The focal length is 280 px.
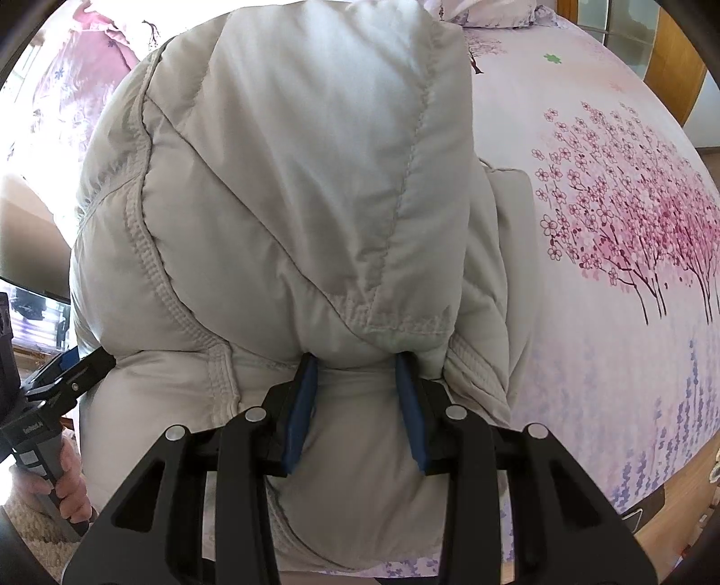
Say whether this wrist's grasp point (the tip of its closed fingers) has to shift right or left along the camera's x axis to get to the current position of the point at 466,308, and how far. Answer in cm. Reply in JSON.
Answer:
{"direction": "right", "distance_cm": 4.2}

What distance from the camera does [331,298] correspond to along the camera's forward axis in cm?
9.3

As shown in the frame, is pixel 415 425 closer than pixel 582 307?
Yes

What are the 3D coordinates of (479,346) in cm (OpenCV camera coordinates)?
(4.9, 2.1, 10.2)

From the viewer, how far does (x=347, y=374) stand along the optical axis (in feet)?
0.361

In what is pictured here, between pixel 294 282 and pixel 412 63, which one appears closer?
pixel 412 63

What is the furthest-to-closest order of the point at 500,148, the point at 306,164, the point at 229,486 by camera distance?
1. the point at 500,148
2. the point at 306,164
3. the point at 229,486

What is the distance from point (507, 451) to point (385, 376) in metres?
0.058

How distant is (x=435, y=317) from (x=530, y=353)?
69mm

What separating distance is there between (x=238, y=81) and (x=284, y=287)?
75 millimetres

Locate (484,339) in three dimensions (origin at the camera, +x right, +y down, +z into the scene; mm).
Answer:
(51, 18, 103)

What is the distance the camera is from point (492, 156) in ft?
0.509

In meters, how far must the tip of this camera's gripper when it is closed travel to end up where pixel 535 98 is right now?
0.258

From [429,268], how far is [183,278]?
3.59 inches

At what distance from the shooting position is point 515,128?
0.510ft

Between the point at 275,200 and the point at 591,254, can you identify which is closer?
the point at 275,200

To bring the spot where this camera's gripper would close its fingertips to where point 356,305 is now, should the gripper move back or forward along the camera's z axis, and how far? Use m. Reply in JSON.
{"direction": "back", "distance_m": 0.037}

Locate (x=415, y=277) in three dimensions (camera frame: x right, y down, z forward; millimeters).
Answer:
(18, -5, 84)

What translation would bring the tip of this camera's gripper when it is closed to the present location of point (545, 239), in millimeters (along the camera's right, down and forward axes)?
(109, -69, 3)

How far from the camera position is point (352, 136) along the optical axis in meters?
0.069

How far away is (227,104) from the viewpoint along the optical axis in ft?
0.223

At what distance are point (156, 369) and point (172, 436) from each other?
0.073 m

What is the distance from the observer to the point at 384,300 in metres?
0.090

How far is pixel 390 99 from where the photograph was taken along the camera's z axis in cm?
6.2

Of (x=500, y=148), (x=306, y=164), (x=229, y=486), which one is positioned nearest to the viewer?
(x=229, y=486)

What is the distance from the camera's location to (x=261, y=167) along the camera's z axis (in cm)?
7.6
